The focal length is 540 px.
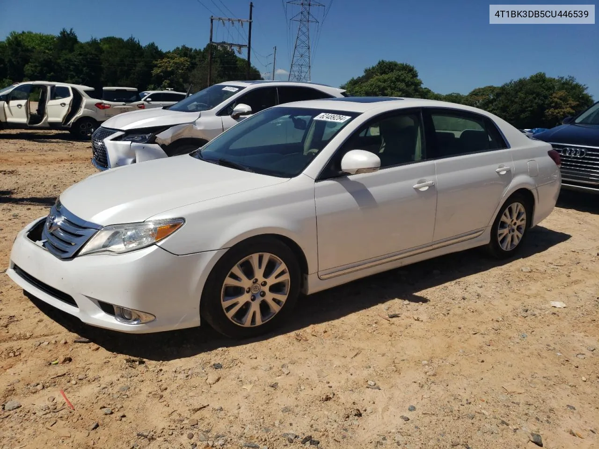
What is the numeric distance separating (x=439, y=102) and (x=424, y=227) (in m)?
1.32

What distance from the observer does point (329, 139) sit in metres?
4.21

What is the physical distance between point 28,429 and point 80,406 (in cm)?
29

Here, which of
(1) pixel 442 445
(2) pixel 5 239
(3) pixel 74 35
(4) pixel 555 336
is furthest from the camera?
(3) pixel 74 35

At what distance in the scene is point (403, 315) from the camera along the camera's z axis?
171 inches

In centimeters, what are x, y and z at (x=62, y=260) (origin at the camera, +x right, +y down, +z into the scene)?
(-151, 23, 343)

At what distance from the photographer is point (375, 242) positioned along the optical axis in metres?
4.28

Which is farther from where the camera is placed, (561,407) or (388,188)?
(388,188)

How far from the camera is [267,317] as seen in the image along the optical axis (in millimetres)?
3799

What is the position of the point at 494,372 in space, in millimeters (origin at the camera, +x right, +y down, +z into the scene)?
(1281, 974, 3557)

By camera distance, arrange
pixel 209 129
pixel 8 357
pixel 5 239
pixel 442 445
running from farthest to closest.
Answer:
1. pixel 209 129
2. pixel 5 239
3. pixel 8 357
4. pixel 442 445

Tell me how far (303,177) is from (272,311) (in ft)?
3.24

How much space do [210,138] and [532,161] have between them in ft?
15.2

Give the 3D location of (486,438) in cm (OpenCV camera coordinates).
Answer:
(101, 115, 290)

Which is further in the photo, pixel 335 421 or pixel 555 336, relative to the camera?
pixel 555 336

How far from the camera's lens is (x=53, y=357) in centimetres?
344

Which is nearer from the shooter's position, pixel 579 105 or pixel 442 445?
pixel 442 445

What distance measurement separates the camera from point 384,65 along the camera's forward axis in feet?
154

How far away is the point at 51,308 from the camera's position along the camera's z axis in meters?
4.04

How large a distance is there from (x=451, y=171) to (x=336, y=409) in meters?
2.51

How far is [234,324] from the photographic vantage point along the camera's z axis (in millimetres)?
3641

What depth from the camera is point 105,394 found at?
311cm

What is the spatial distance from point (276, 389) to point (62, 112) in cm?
1500
